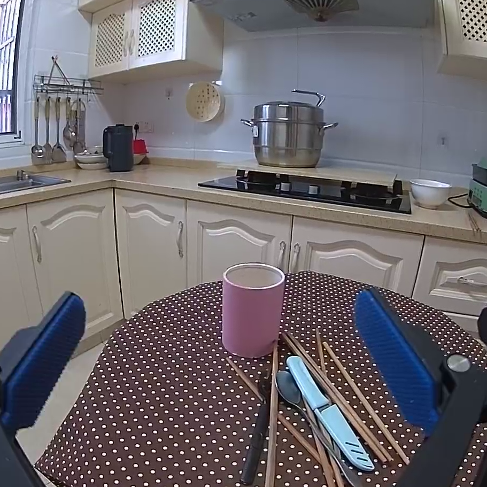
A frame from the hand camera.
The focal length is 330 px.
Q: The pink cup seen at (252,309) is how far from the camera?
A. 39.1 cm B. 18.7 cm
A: A
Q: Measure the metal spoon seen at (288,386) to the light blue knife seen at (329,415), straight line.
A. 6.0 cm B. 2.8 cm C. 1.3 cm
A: A
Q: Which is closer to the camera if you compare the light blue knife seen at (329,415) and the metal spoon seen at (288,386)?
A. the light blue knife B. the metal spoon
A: A
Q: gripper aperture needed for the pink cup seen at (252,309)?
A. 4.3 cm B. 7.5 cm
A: B
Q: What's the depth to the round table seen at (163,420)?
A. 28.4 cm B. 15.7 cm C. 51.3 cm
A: A
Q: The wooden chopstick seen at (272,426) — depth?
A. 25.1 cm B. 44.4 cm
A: A
